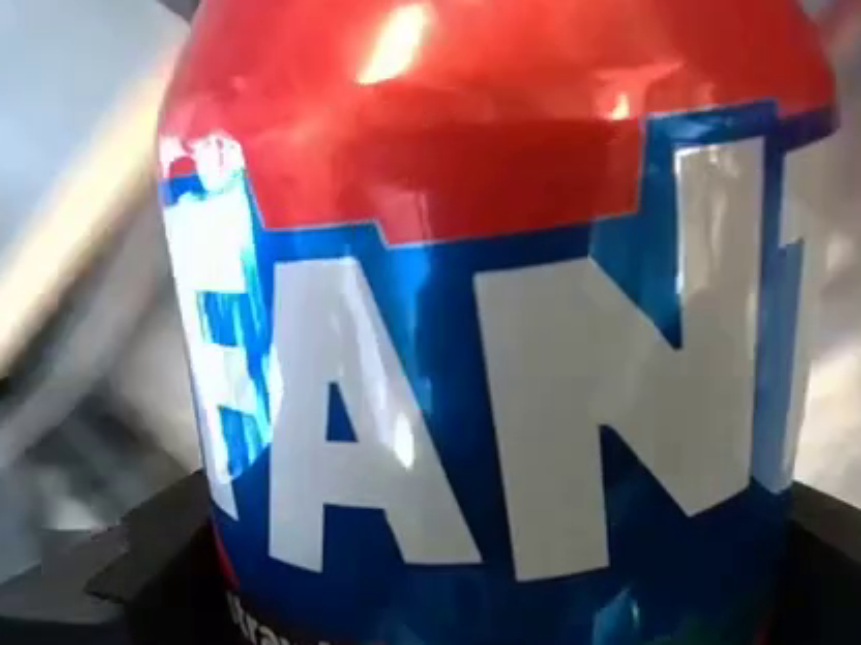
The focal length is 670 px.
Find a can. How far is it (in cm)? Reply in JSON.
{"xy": [485, 162], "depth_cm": 4.9}
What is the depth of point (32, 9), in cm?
17.1
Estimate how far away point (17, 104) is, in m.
0.18
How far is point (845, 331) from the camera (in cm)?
14.5
